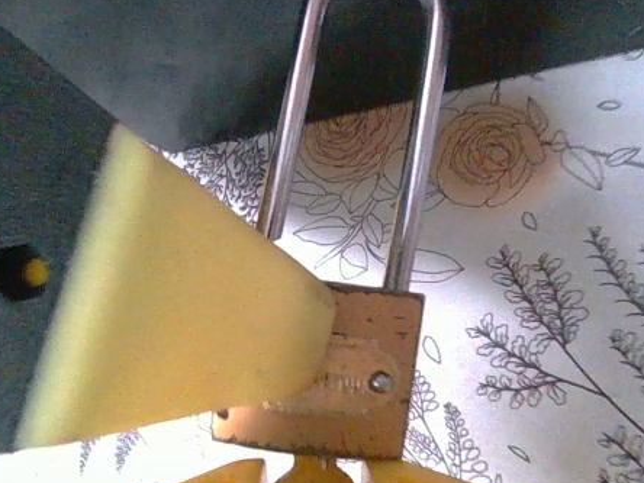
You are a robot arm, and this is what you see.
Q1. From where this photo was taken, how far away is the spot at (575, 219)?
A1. About 12.4 cm.

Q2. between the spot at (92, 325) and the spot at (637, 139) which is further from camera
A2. The spot at (637, 139).

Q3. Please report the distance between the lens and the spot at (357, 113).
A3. About 16.1 cm.

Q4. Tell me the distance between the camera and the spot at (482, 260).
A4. About 13.3 cm.

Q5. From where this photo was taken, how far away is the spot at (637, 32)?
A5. About 12.0 cm.

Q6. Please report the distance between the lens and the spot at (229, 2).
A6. About 12.1 cm.

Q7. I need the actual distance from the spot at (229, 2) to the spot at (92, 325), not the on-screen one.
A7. About 9.1 cm.

